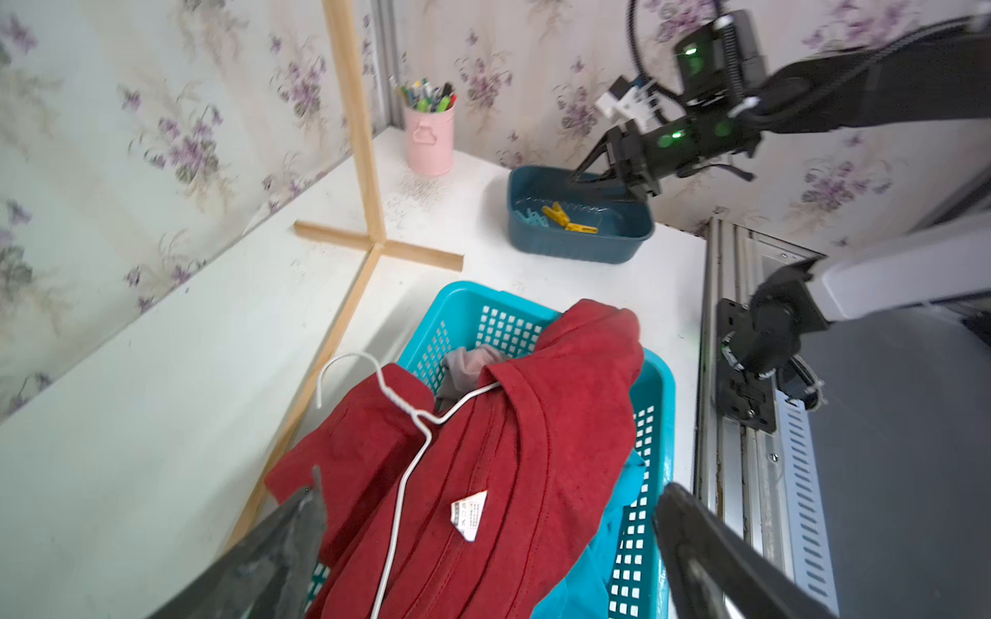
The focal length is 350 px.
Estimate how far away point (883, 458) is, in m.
0.437
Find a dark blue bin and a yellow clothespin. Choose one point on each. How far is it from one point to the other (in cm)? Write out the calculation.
Dark blue bin: at (607, 209), depth ≈ 66.5 cm
Yellow clothespin: at (555, 213), depth ≈ 63.9 cm
Gap across the image ≈ 10.5 cm
Depth gap = 66.5 - 63.9 = 2.6 cm
Straight-line distance = √(gap across the image² + depth gap²) = √(10.5² + 2.6²) = 10.8 cm
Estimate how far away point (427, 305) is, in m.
0.508
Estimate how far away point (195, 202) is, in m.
0.497
